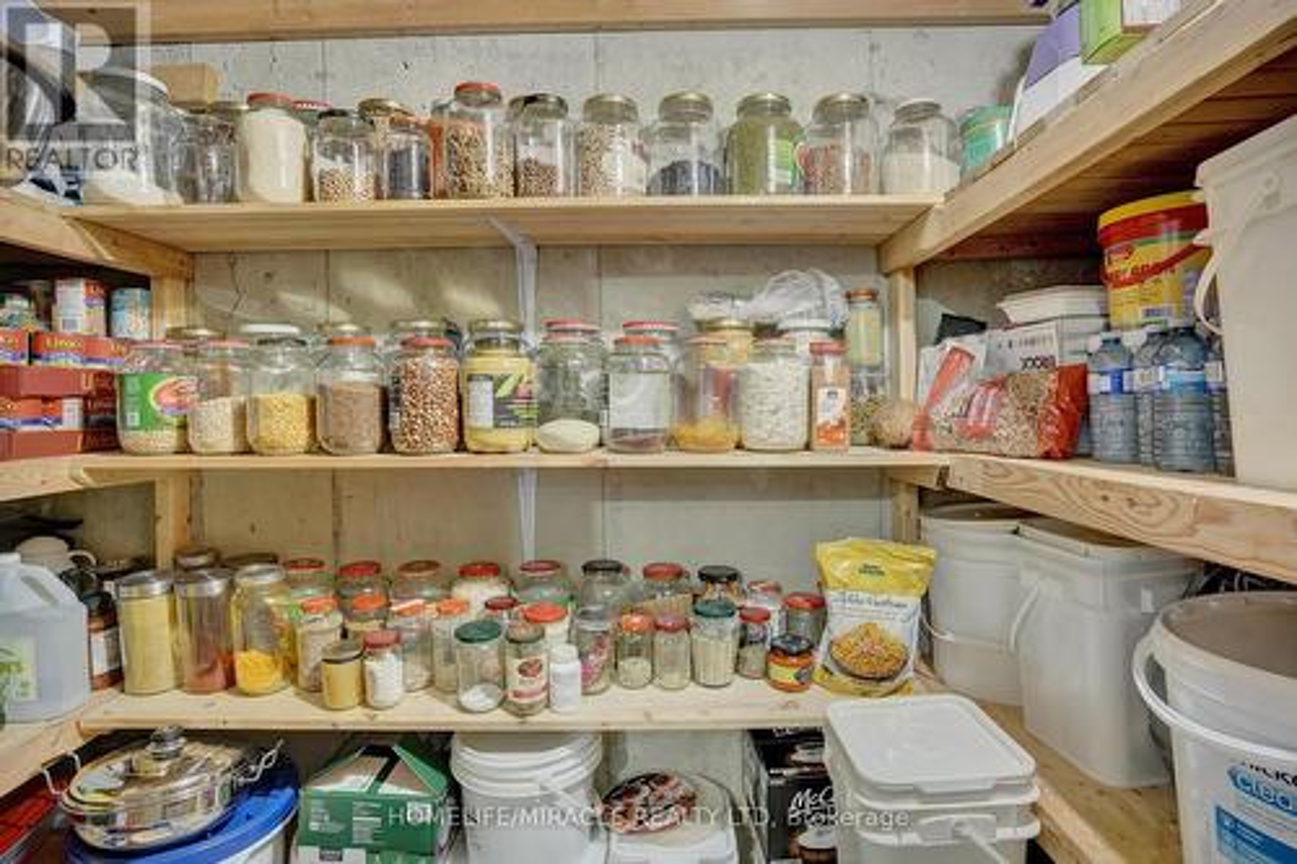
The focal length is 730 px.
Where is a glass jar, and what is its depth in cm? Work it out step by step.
Position in the image: (496, 390)
Edge pixels: (494, 320), (501, 452)
Apparent size = sqrt((501 - 494)**2 + (452 - 320)**2) = 132 px
True size ~ 22.4 cm
Distance from the camera = focal length * true size / apparent size = 730 * 22.4 / 132 = 123.9 cm
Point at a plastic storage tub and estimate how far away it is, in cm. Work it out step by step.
Position in the image: (1090, 644)
Edge pixels: (1082, 528), (1101, 782)
Apparent size = sqrt((1101 - 1082)**2 + (782 - 528)**2) = 255 px
True size ~ 36.4 cm
Distance from the camera = focal length * true size / apparent size = 730 * 36.4 / 255 = 104.2 cm
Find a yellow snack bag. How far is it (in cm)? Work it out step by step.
Position in the image: (870, 613)
Edge pixels: (859, 694), (880, 540)
Apparent size = sqrt((880 - 859)**2 + (694 - 540)**2) = 155 px
True size ~ 26.9 cm
Distance from the camera = focal length * true size / apparent size = 730 * 26.9 / 155 = 126.7 cm
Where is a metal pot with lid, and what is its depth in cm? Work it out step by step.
Position in the image: (159, 790)
Edge pixels: (68, 816), (276, 756)
Apparent size = sqrt((276 - 68)**2 + (816 - 756)**2) = 216 px
True size ~ 34.9 cm
Distance from the camera = focal length * true size / apparent size = 730 * 34.9 / 216 = 117.9 cm
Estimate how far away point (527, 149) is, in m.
1.306
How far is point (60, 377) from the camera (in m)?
1.273
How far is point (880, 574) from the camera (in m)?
1.278
